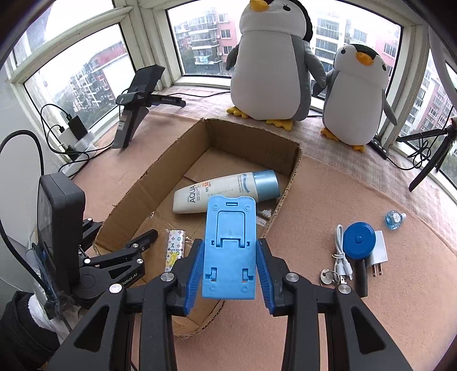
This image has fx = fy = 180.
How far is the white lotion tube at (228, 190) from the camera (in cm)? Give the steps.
Actual size ≈ 13.9 cm
Edges: (173, 201), (277, 182)
Size in the image = √((277 - 173)² + (201 - 182)²) = 106 px
Distance = focal length · actual size / size in the image = 180 · 13.9 / 106 = 23.6 cm
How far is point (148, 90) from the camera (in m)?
0.314
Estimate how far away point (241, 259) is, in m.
0.116
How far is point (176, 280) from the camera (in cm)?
7.5
